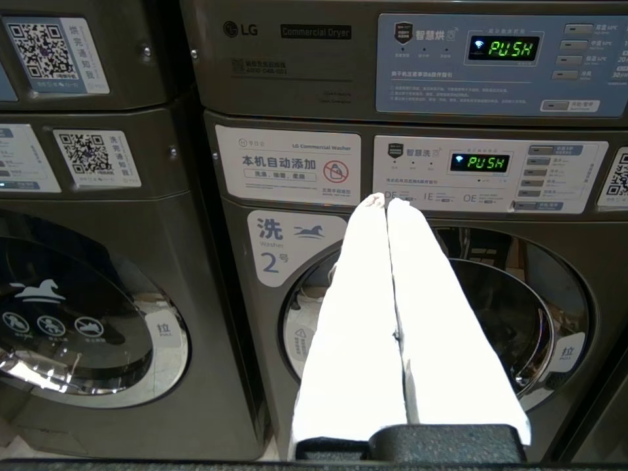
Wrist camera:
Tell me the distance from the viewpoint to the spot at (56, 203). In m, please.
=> 0.666 m
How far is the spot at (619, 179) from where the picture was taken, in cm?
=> 51.6 cm
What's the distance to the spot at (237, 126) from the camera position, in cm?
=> 54.9 cm
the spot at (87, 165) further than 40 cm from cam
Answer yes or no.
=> yes
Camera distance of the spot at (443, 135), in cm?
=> 50.6 cm
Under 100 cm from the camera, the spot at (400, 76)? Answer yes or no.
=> yes
